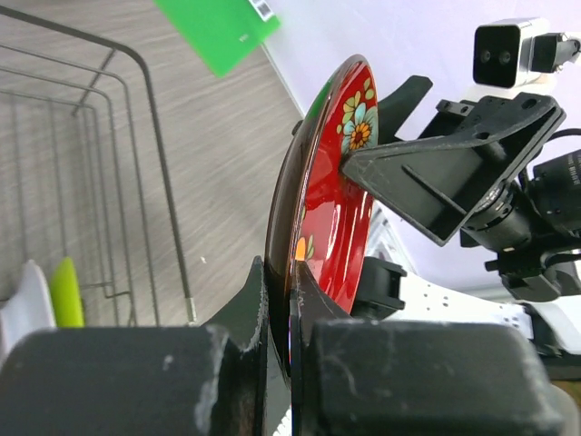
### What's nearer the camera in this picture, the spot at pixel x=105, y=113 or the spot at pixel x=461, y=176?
the spot at pixel x=461, y=176

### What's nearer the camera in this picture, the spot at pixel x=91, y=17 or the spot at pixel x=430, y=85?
the spot at pixel x=430, y=85

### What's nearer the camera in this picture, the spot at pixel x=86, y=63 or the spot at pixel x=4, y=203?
the spot at pixel x=4, y=203

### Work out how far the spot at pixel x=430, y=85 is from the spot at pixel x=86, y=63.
~14.9 in

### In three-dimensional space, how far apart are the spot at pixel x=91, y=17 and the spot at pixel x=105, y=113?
~5.0 in

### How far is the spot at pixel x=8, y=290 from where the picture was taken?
~12.2 in

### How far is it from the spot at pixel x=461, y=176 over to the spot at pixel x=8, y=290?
~14.6 in

